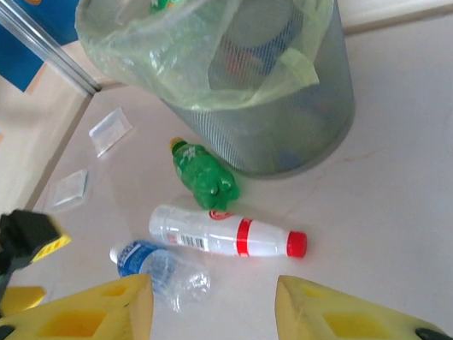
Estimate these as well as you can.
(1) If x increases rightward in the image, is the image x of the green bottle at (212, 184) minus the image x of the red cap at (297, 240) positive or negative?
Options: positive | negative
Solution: negative
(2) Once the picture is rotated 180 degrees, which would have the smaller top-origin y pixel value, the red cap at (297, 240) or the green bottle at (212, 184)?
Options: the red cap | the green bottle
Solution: the red cap
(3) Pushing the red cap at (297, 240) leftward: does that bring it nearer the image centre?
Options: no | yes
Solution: yes
